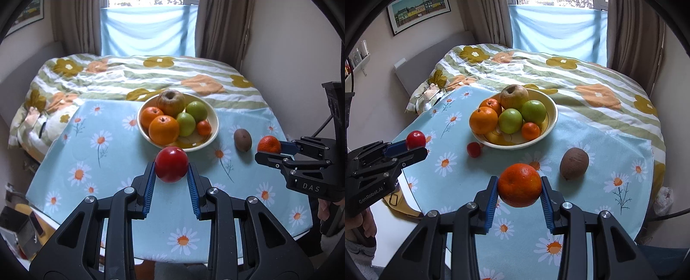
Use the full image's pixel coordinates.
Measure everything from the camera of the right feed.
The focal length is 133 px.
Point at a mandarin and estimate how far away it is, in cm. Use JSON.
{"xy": [519, 184], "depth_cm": 9.8}
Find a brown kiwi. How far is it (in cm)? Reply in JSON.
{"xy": [574, 163], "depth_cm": 20.3}
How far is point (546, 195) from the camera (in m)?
0.092
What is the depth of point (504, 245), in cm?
17.4
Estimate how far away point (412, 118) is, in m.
0.990
